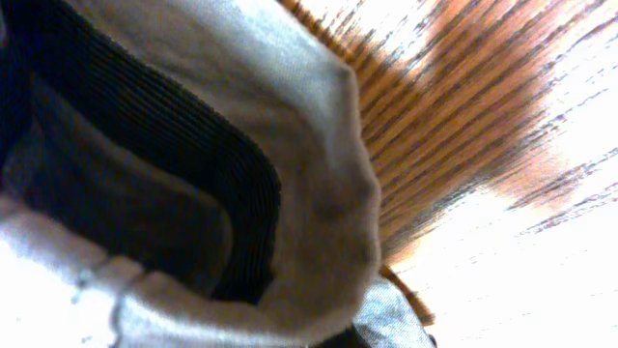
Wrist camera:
In this picture, how far from the camera is the surface at (325, 282)? (Unit: centimetres) -> approx. 7.9 centimetres
depth of the surface at (298, 324)
(Unit: centimetres) -> approx. 6.3 centimetres
how far between the surface at (325, 282) and the surface at (298, 324)
(Unit: centimetres) -> approx. 1.8 centimetres
